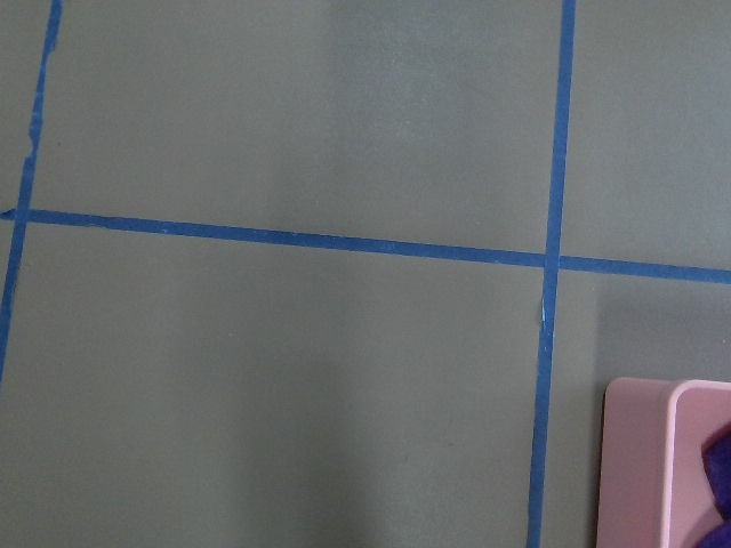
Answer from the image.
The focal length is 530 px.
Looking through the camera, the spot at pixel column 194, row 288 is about 39.6 centimetres away.
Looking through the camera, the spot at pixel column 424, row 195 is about 39.7 centimetres away.
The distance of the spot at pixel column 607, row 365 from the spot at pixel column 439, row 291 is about 13.2 centimetres.
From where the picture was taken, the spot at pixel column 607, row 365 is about 38.3 centimetres away.
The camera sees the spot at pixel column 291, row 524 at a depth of 37.8 centimetres.
